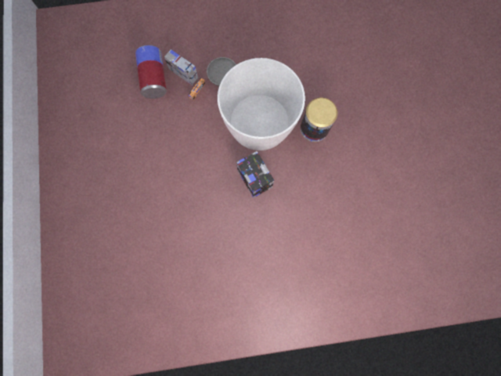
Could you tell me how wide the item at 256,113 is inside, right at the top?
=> about 18.9 cm
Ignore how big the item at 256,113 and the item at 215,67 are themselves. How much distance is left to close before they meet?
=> about 4.2 cm
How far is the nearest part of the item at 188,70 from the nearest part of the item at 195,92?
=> about 1.4 cm
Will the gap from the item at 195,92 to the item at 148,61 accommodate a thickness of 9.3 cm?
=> no
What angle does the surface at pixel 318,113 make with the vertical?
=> about 90°
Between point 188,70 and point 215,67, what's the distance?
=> about 9.5 cm
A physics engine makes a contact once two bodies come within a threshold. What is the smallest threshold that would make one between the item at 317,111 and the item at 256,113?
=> about 1.1 cm
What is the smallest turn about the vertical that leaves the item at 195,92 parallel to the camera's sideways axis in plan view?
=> about 59°
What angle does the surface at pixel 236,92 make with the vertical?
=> about 10°
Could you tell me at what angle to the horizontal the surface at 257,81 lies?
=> about 80°
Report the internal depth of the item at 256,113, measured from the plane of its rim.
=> about 13.8 cm
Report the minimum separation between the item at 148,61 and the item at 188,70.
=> about 1.0 cm
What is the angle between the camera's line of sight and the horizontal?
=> about 77°
